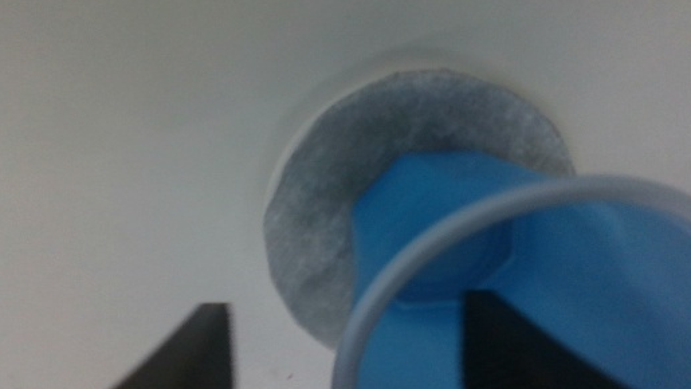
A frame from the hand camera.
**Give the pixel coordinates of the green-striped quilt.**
green-striped quilt not found

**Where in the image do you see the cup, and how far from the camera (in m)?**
[562, 290], 0.179 meters

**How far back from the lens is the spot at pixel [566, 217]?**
0.173 meters

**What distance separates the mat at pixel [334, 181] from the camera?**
0.158 meters

